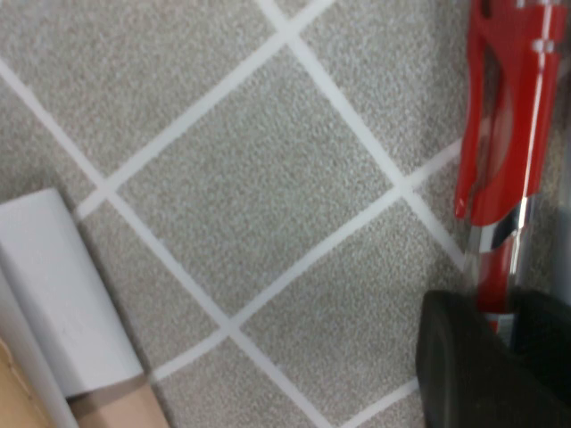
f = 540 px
1. Compute the depth of the point at (x=544, y=77) in camera coordinates. Reply in plain English.
Looks like 9.6 cm.
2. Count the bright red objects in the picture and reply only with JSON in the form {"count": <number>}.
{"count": 1}
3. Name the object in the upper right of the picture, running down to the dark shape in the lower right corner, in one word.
Pen
4. Of the two, the point at (x=474, y=322) and the point at (x=60, y=384), which is closest to the camera? Reply in plain English.
The point at (x=474, y=322) is closer to the camera.
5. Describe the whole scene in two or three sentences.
A close-up view shows a grey speckled surface crossed by a diagonal grid of pale lines. A red pen with clear and silvery parts is on the right, its lower end meeting a blurry black shape. On the left is a white block-like object, with some tan material at the lower left.
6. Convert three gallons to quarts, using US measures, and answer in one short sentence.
Three US gallons equal 12 quarts.
